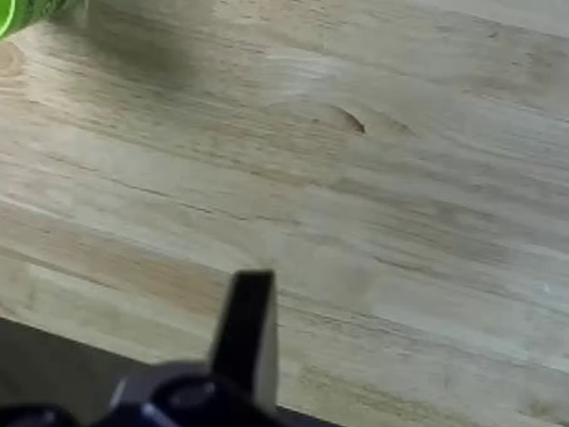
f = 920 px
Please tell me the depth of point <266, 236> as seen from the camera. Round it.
Depth: 74 centimetres.
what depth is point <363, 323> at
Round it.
That's 74 centimetres.
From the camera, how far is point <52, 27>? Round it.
72 centimetres.
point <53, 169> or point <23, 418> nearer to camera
Going with point <23, 418>.
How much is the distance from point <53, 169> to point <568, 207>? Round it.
roughly 42 centimetres
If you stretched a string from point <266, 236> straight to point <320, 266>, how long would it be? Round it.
5 centimetres
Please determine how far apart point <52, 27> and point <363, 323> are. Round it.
About 33 centimetres, straight-line.
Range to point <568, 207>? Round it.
The depth is 64 centimetres.
